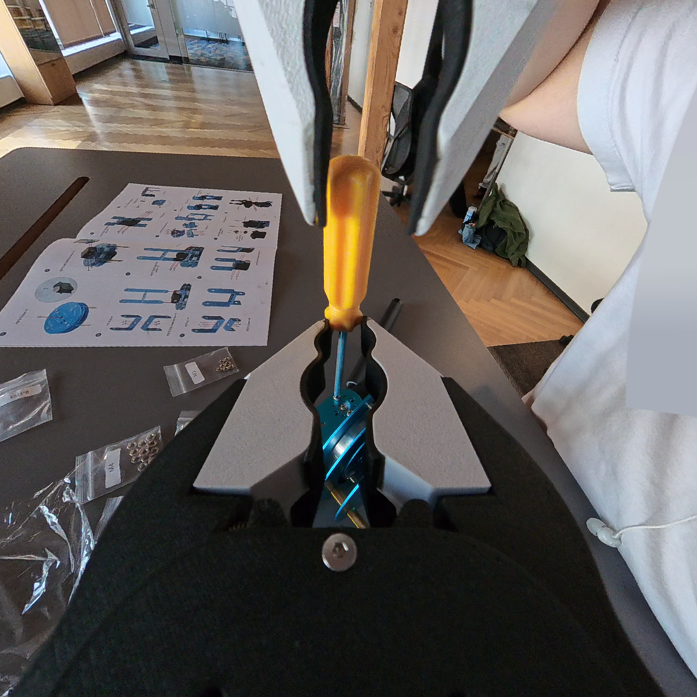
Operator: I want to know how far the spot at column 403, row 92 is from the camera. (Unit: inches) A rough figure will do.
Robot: ~102 inches
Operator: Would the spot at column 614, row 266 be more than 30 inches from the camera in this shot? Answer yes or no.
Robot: yes
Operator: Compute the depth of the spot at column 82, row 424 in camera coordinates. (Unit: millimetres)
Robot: ~253 millimetres
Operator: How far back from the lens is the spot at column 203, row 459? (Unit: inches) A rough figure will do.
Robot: ~3 inches
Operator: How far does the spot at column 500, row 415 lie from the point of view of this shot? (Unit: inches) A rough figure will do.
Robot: ~12 inches
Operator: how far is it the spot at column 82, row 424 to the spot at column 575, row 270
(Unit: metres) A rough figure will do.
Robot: ~2.87 metres
